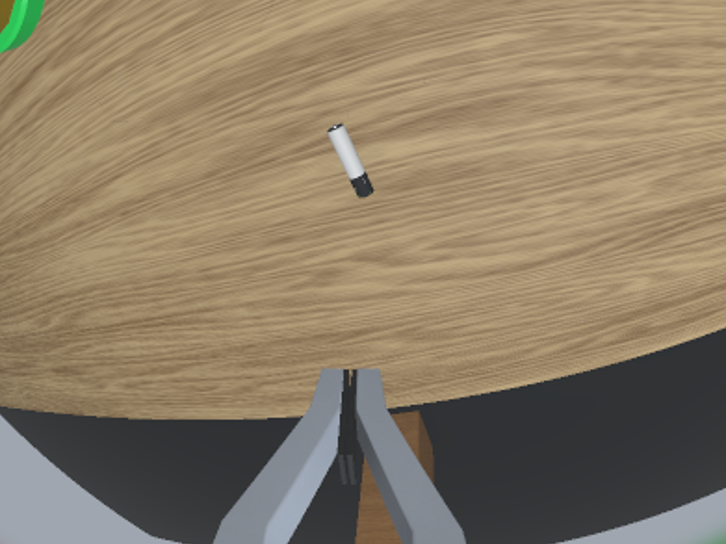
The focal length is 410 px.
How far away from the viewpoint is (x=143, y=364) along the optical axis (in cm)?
37.5

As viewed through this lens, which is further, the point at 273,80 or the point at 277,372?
the point at 277,372

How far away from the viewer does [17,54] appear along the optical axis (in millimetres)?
197

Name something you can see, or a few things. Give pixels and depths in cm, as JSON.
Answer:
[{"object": "battery", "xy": [350, 160], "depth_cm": 22.4}]

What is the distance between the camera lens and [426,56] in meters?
0.196

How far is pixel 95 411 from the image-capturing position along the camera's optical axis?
0.459 m

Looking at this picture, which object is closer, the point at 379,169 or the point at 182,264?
the point at 379,169

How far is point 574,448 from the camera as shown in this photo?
203.2 centimetres

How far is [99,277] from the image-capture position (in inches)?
12.24

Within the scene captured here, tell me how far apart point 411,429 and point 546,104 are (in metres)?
1.771

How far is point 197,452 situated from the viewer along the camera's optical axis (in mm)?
2377

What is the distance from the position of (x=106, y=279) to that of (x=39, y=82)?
173 mm

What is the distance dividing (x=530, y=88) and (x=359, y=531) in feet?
5.513

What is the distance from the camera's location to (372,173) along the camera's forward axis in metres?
0.238

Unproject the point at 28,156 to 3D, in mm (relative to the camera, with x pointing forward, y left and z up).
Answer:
(246, 269, 87)

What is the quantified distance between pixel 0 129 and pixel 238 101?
226mm

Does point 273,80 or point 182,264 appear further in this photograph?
point 182,264

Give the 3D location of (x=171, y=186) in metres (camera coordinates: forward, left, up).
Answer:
(0.254, 0.129, 0.056)
